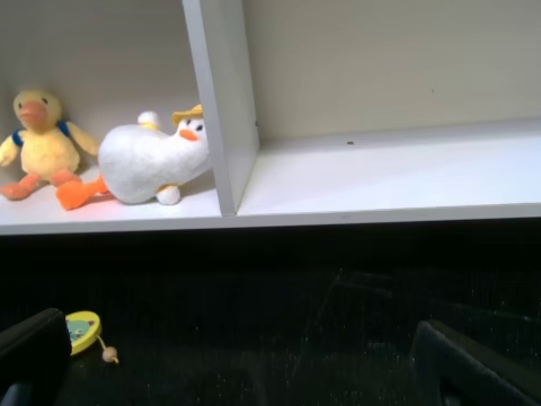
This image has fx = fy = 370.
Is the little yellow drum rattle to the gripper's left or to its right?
For the little yellow drum rattle, it's left.
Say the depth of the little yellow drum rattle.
It's 34.5cm away.
